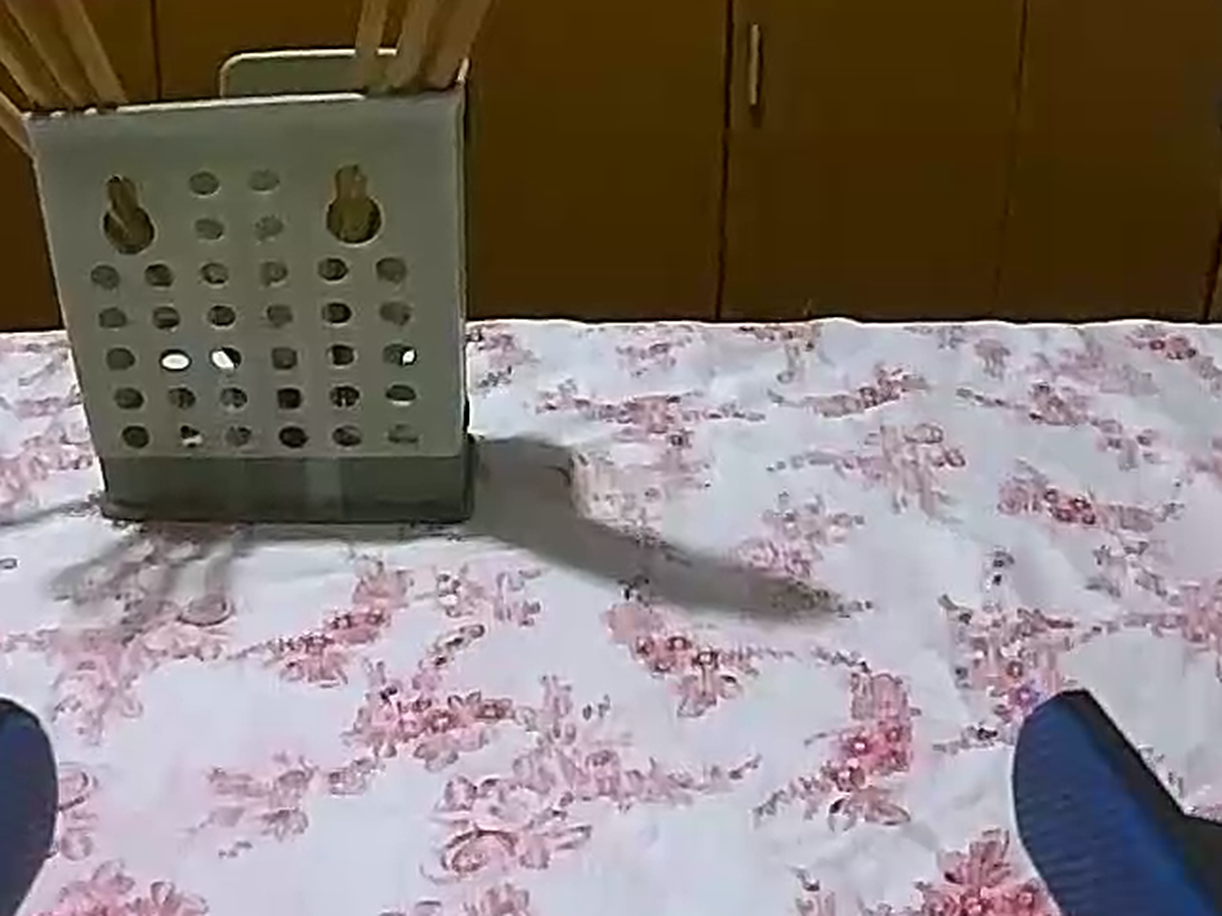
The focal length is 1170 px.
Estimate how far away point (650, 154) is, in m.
1.53
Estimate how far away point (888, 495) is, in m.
0.40
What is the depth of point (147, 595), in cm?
34.4
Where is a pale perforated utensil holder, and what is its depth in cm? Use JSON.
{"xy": [255, 259], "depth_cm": 34.1}
